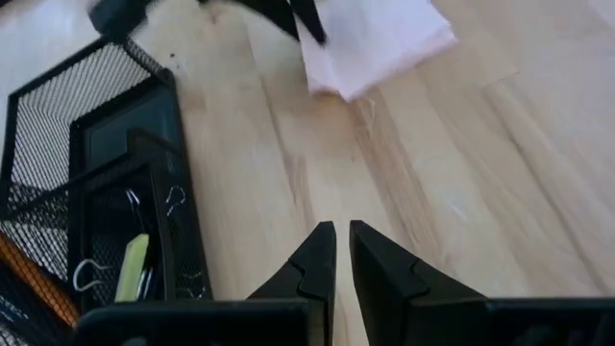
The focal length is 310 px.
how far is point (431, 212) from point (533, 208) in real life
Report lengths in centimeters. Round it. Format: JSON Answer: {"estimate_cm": 4}
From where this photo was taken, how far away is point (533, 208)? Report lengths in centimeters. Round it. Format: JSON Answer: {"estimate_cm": 14}
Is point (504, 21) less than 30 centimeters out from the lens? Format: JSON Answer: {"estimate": true}
